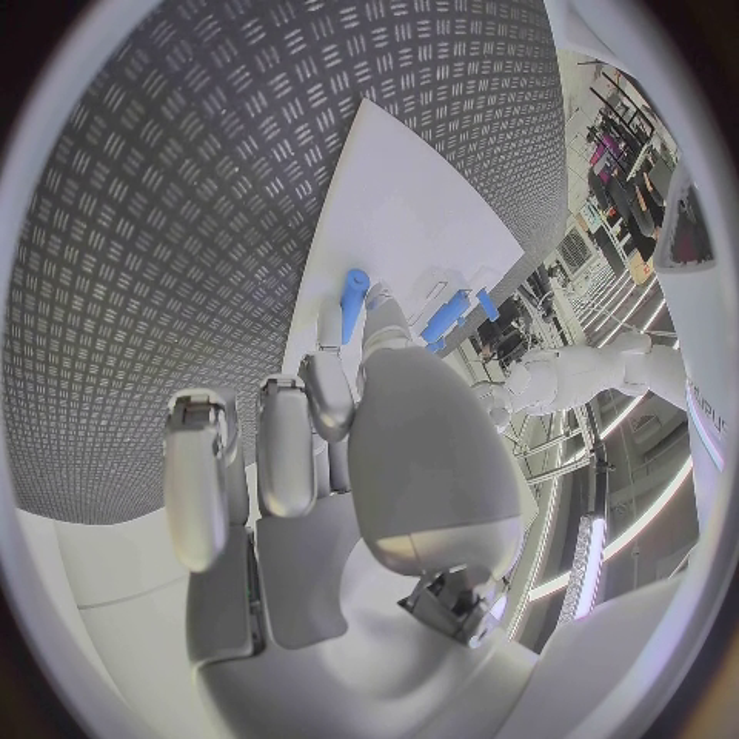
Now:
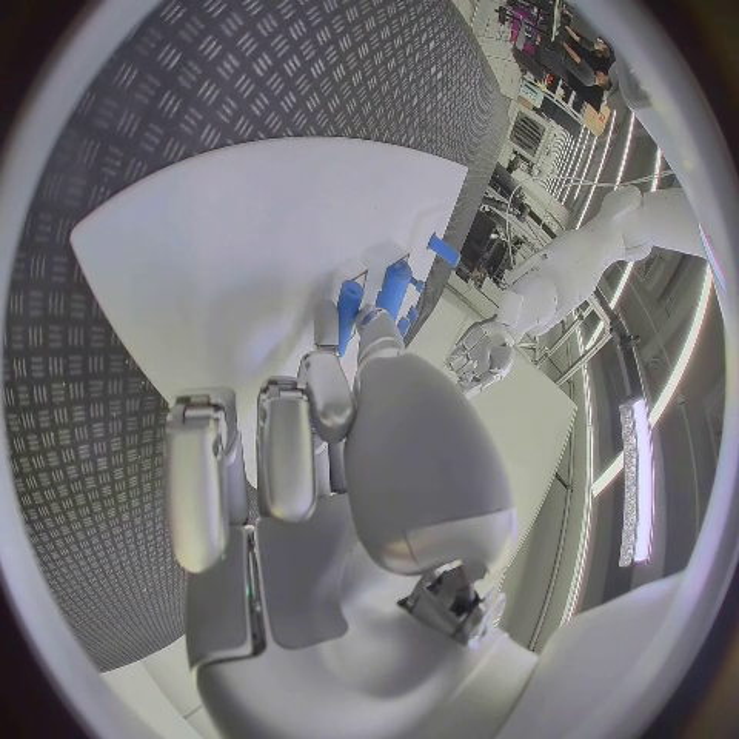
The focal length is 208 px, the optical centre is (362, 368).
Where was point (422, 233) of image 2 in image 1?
[480, 282]
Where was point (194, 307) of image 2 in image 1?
[384, 214]
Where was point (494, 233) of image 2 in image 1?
[516, 322]
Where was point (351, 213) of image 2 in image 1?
[461, 237]
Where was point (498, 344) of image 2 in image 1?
[499, 406]
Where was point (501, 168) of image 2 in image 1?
[543, 269]
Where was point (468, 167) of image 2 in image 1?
[523, 253]
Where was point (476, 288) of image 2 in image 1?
[482, 363]
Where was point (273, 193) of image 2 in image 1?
[446, 194]
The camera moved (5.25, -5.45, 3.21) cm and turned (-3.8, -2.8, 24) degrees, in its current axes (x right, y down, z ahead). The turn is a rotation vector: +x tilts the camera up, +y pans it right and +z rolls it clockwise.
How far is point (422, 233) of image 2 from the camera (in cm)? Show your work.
Same point in image 1: (480, 282)
Lens distortion: too large to triangulate
Estimated depth ≈ 21.5 cm
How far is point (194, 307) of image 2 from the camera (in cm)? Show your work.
Same point in image 1: (384, 214)
Lens distortion: too large to triangulate
Estimated depth ≈ 6.4 cm
